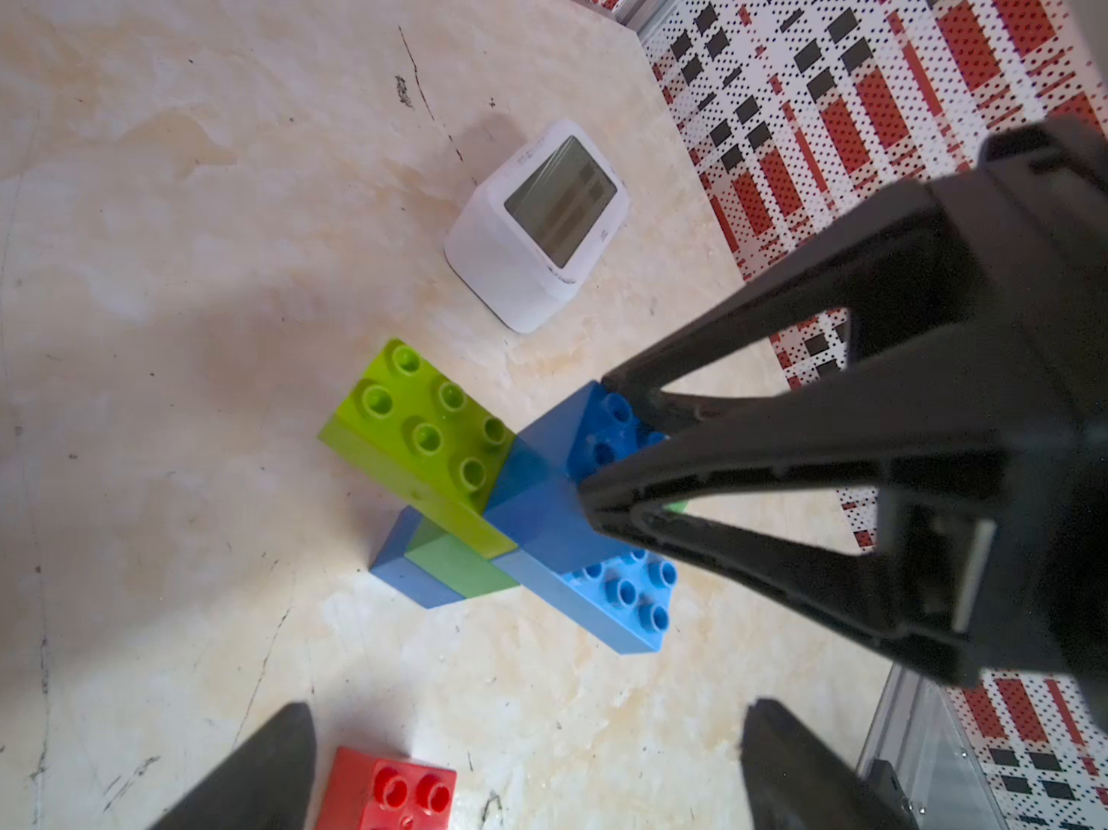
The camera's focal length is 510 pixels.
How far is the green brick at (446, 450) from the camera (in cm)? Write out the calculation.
Real size ≈ 3.4 cm
Edges: (408, 503), (480, 406)
Size in the image = √((480 − 408)² + (503 − 406)²) = 121 px
Depth = focal length × real size / size in the image = 510 × 3.4 / 121 = 14.3 cm
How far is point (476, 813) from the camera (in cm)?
21.6
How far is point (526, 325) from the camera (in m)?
0.307
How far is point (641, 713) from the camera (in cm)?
29.0
